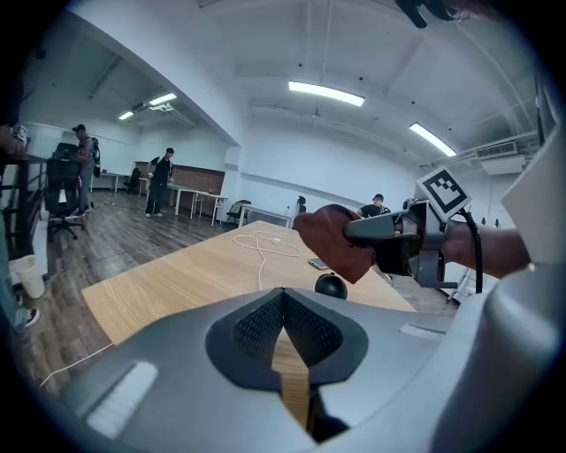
What distance separates the spot at (271,195) from the camera? In centimeters, please.
335 cm
In terms of depth, which comes first from the camera: the spot at (367,207) or the cloth at (332,241)?
the cloth at (332,241)
Of the spot at (317,195) and the spot at (269,276), which has the smaller depth?
the spot at (269,276)
Camera-to-spot at (271,157) range? In centimeters, please.
314 cm
distance from camera to the spot at (285,109)? In centimeters, please.
254 cm
Tell me the distance between the camera and the spot at (363,159). In centimeters, please.
286 cm
